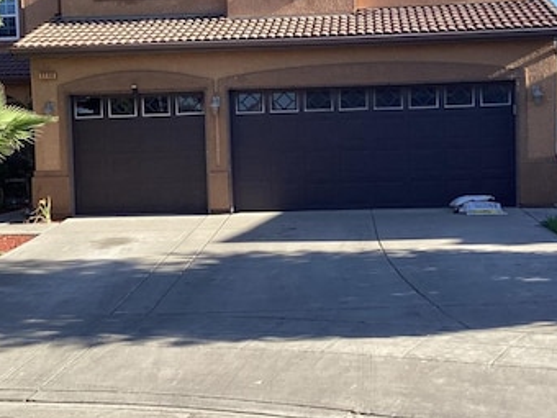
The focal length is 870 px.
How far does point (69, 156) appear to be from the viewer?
1737cm

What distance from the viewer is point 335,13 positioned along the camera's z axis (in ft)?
57.6

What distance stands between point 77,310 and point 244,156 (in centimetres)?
803

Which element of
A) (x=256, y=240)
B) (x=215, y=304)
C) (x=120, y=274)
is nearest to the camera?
(x=215, y=304)

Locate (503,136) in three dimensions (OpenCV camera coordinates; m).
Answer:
(4.36, -1.40, 16.74)

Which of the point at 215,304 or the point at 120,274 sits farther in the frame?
the point at 120,274

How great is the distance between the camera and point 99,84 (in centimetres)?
1712

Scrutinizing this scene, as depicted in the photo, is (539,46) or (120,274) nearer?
(120,274)

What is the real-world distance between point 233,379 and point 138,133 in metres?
11.1

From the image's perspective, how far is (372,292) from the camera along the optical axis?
386 inches

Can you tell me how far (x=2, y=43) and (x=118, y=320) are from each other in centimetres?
1482

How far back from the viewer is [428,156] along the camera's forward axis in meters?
16.9

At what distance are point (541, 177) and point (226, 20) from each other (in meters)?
6.95

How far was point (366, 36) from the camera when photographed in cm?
1598

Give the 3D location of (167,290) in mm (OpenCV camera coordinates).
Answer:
(-1316, 973, 10378)

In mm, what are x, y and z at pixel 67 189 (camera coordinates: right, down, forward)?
(-4191, -394, 17325)

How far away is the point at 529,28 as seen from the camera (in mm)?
15749

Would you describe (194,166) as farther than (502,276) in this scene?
Yes

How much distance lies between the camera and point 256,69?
16824 millimetres

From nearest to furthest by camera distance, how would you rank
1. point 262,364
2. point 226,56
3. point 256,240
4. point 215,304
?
point 262,364 → point 215,304 → point 256,240 → point 226,56

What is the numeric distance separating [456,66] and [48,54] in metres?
7.89

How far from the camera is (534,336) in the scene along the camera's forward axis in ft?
25.1

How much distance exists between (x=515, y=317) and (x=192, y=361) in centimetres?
318
